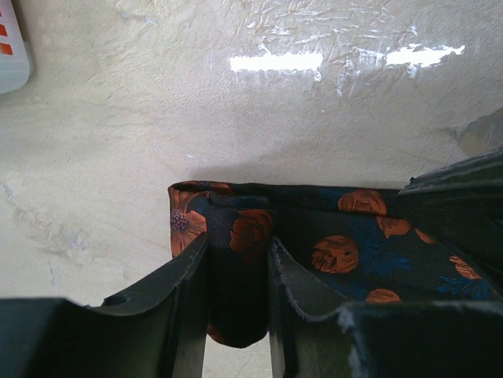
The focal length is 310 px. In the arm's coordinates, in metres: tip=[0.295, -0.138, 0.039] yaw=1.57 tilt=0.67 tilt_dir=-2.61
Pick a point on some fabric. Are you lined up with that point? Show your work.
Fabric: at (346, 234)
Where the gripper would land, going straight down: (261, 221)
Error right in the image ≈ 0.048 m
Error up in the image ≈ 0.005 m, after correcting for the viewing angle (in raw pixels, the point is below the landing spot)
Image right, in the arm's axes = (cos(yaw), sin(yaw)) = (cos(1.57), sin(1.57)) = (0.001, 1.000)
Image up, in the arm's axes = (-sin(yaw), cos(yaw)) = (-1.000, 0.001)
Move = error right × image right + error up × image up = 0.048 × (0.001, 1.000) + 0.005 × (-1.000, 0.001) = (-0.005, 0.048) m
New position = tip + move = (0.295, -0.138) + (-0.005, 0.048) = (0.290, -0.090) m
Distance to move = √((-0.005)² + 0.048²) = 0.048 m
Lined up (within 0.02 m)? 0.048 ≥ 0.02, so no
